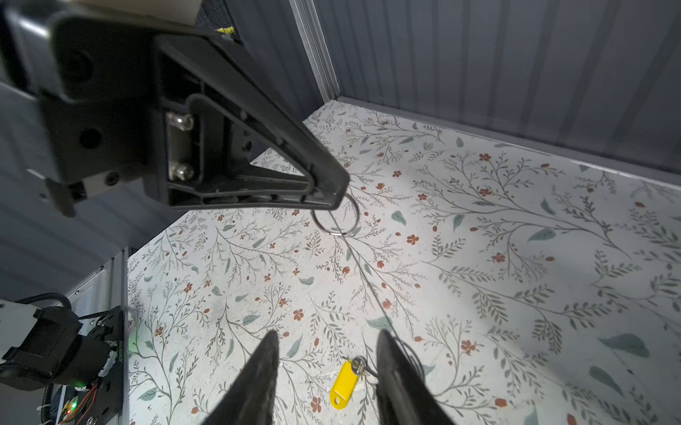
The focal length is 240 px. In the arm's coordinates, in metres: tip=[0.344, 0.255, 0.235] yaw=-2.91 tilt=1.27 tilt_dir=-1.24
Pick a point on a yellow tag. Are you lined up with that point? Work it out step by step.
Yellow tag: at (346, 381)
Spot straight below the gripper: (395, 414)
Offset right in the picture ≈ -0.050 m
Offset up in the picture ≈ 0.030 m
Picture right, in the arm's axes = (cos(yaw), sin(yaw)) = (cos(-2.91), sin(-2.91)) = (-0.973, -0.230)
Picture up, in the arm's axes = (-sin(yaw), cos(yaw)) = (0.230, -0.973)
Move = offset right · picture right + offset up · picture up = -0.050 · (-0.973, -0.230) + 0.030 · (0.230, -0.973) = (0.056, -0.018) m
Goal = tip + move = (0.344, 0.255) + (0.056, -0.018) = (0.400, 0.237) m
Distance to move = √(0.056² + (-0.018)²) = 0.059 m
Lined up (within 0.02 m)? 0.059 ≥ 0.02, so no
